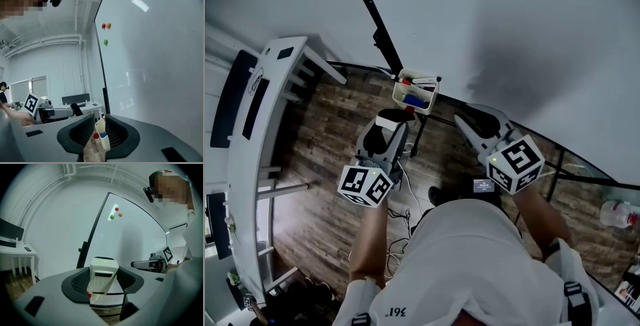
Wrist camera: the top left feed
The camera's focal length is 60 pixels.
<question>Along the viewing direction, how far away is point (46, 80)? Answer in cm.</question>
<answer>Estimated at 146.7 centimetres.</answer>
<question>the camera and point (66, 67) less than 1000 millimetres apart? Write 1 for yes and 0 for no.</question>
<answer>0</answer>
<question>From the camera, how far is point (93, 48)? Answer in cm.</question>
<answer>Its depth is about 173.9 centimetres.</answer>
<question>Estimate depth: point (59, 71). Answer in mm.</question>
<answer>Roughly 1660 millimetres from the viewpoint.</answer>
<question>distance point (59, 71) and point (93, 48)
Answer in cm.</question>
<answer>approx 128.7 centimetres</answer>
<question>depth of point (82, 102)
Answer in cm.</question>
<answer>I'd estimate 166.9 centimetres.</answer>
